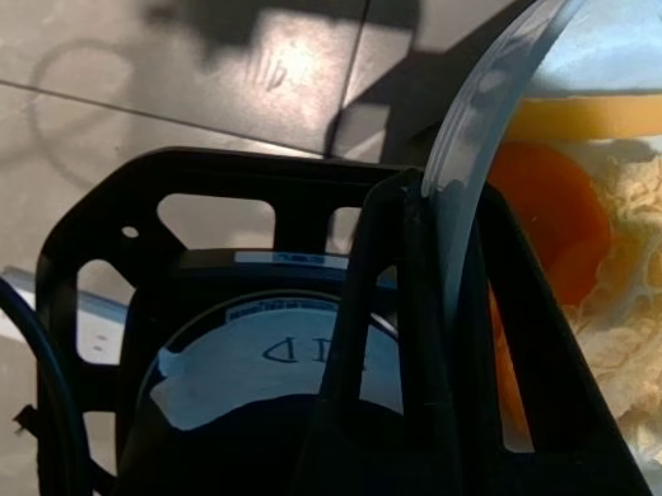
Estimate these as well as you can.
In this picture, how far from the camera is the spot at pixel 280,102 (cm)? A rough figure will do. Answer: 74 centimetres or so.
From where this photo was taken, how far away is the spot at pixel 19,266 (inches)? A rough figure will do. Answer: 31 inches, roughly.
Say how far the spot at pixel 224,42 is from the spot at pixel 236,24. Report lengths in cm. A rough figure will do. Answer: Looks like 2 centimetres.
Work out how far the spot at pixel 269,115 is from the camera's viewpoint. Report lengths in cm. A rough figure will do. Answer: Depth: 75 centimetres.
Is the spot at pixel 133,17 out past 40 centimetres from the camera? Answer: Yes
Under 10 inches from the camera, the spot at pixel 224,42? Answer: No
